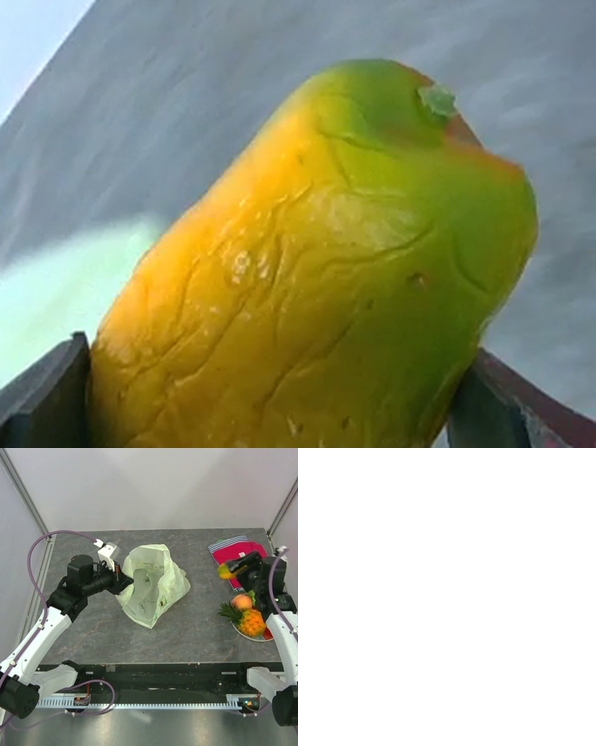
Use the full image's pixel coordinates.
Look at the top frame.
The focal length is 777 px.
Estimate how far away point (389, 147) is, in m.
0.11
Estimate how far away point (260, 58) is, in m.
0.51
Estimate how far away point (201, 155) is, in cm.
55.0
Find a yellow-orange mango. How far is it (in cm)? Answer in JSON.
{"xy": [307, 319], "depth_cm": 10.8}
